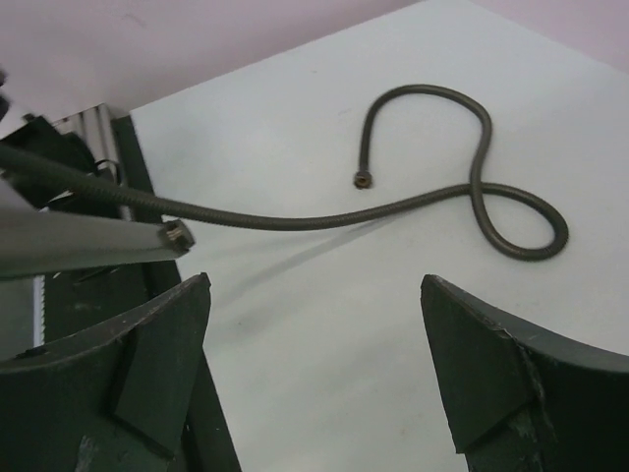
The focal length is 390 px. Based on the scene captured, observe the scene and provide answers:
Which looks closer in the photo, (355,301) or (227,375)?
(227,375)

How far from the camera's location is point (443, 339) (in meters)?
0.121

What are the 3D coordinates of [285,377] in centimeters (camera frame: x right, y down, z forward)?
(-3.2, 13.1, 36.4)

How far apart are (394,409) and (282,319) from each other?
0.459 ft

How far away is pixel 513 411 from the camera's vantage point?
0.254 ft

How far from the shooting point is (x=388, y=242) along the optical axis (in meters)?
0.442

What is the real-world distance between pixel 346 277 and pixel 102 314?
0.275 metres

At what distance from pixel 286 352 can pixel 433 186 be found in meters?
0.273

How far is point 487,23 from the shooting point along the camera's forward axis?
2.340 feet

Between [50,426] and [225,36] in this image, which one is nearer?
[50,426]

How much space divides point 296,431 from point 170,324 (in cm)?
26.6

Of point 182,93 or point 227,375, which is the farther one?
point 182,93

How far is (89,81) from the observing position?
0.681m

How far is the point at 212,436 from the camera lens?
0.340 meters

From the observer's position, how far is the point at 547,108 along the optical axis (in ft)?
1.792

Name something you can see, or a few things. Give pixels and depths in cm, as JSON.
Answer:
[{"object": "hose", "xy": [472, 187], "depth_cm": 45.6}]

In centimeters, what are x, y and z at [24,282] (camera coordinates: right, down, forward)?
(-36.9, 5.5, 47.5)

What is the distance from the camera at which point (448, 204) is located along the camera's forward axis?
18.28 inches
